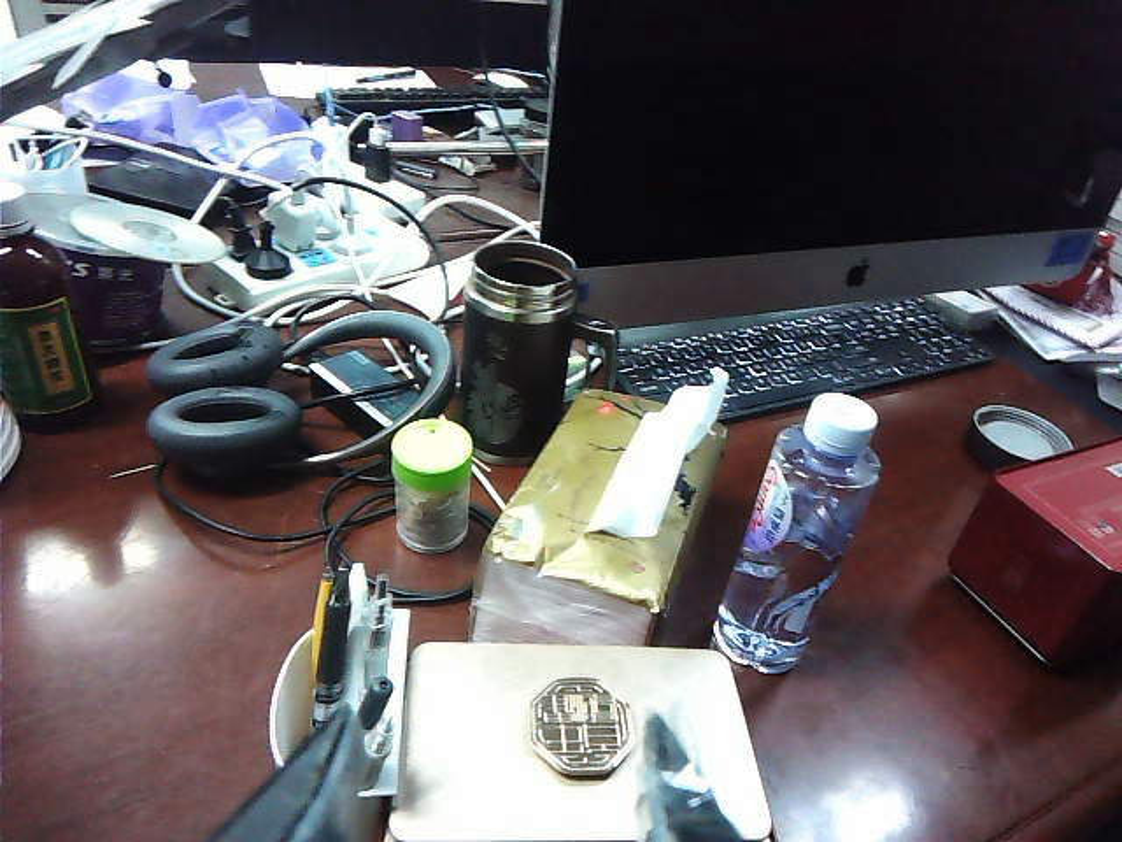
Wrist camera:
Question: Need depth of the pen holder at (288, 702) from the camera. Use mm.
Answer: Depth: 328 mm.

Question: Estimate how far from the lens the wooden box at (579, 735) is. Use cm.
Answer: Depth: 33.3 cm.

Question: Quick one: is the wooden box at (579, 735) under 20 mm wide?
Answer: no

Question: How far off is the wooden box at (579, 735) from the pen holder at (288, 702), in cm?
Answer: It's about 12.0 cm.

